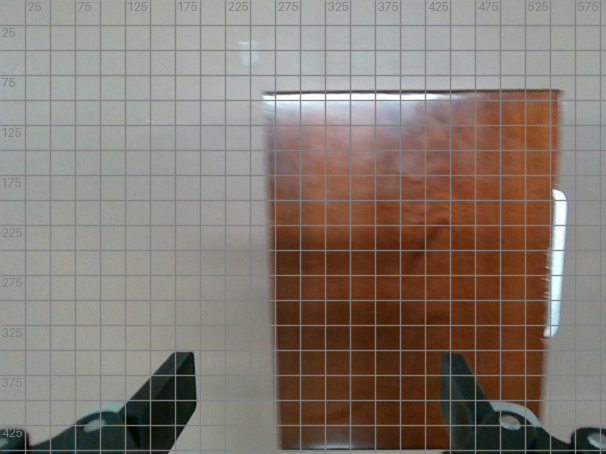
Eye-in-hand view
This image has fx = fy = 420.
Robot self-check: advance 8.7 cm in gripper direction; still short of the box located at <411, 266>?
Yes.
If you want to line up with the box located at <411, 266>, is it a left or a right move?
Right, as far as I can tell.
